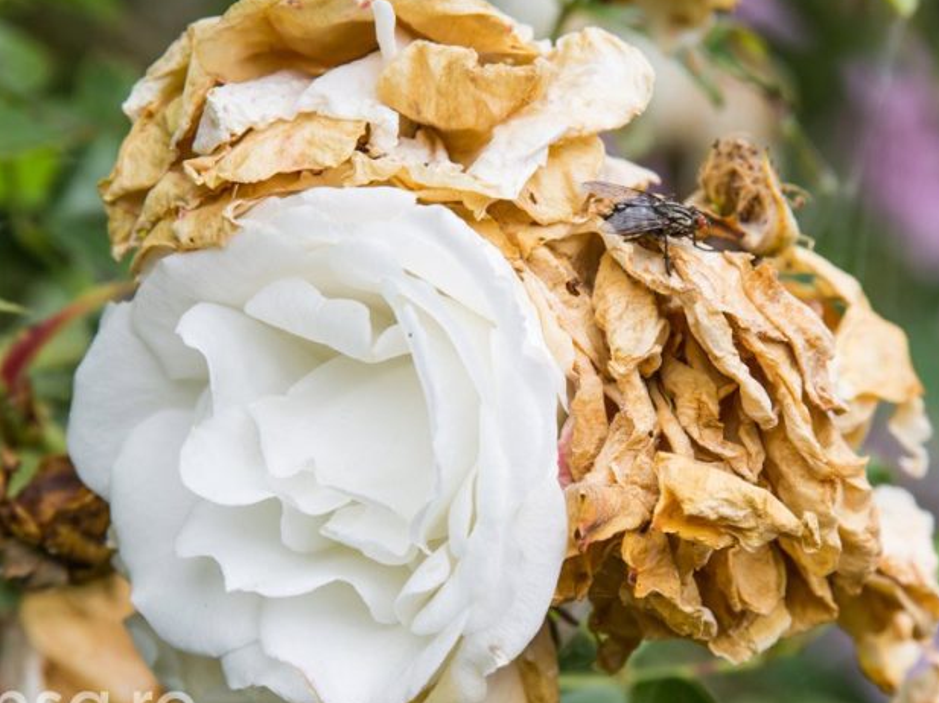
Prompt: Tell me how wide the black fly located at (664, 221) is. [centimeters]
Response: 0.6 cm

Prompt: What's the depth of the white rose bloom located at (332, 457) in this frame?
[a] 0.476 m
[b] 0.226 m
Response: b

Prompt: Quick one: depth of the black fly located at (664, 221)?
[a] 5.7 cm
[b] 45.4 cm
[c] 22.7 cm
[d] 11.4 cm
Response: c

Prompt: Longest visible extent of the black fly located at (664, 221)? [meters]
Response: 0.014 m

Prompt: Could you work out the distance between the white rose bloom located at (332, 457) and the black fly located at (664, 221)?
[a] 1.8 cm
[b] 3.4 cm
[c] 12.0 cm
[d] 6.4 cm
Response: b

